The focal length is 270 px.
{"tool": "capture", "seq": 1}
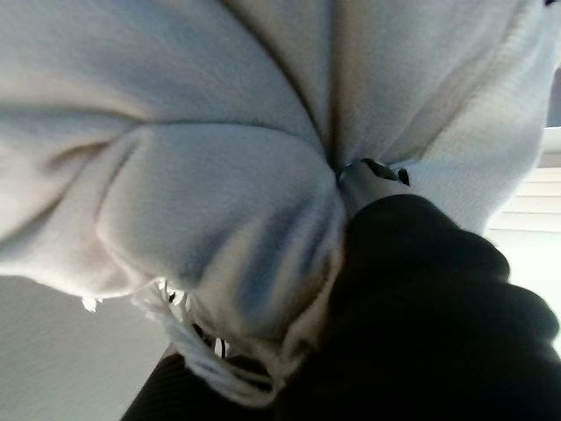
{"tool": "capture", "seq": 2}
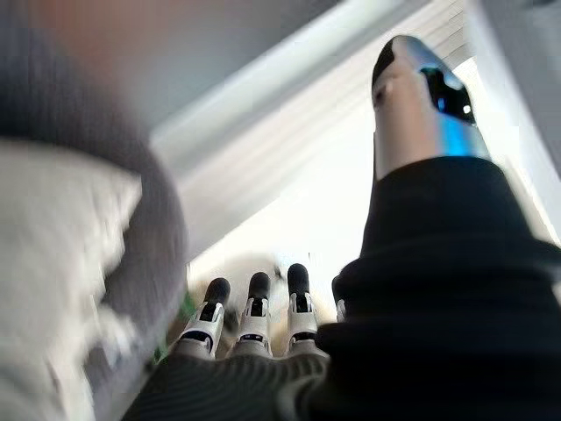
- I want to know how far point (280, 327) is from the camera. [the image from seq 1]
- I'd estimate 55 mm.
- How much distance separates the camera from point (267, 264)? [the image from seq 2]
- Close to 1705 mm.
